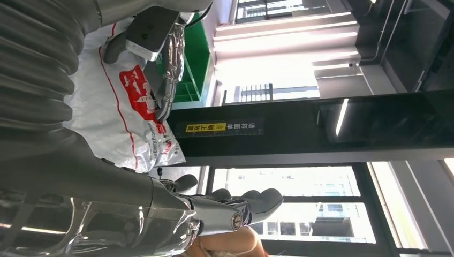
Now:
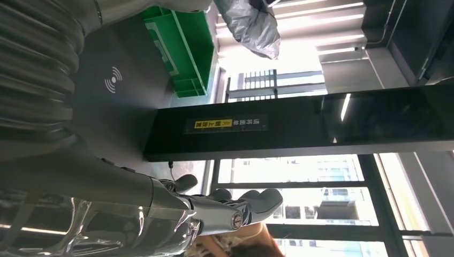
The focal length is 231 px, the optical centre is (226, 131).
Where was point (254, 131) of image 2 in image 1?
[248, 135]
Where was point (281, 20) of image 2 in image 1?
[279, 35]
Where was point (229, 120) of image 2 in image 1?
[223, 123]
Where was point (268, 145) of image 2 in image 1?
[263, 150]
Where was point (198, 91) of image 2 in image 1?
[192, 96]
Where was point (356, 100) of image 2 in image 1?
[355, 105]
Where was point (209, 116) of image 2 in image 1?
[201, 120]
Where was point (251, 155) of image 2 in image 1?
[246, 161]
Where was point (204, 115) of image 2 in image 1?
[196, 119]
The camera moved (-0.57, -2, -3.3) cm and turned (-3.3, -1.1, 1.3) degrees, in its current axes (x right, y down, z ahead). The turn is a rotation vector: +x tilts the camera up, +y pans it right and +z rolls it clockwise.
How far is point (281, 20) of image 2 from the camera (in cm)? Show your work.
Same point in image 1: (279, 35)
Lens distortion: small
With the camera's turn undone = (279, 35) rotated by (3.3, 1.1, -1.3) degrees = (283, 17)
Parallax in y = 17 - 20 = -3 px, too small to triangulate
Depth: about 435.9 cm
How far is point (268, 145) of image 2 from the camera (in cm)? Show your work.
Same point in image 1: (263, 150)
Lens distortion: small
With the camera's turn undone = (263, 150) rotated by (3.3, 1.1, -1.3) degrees = (268, 136)
Parallax in y = 136 - 145 = -9 px, too small to triangulate
Depth: about 49.2 cm
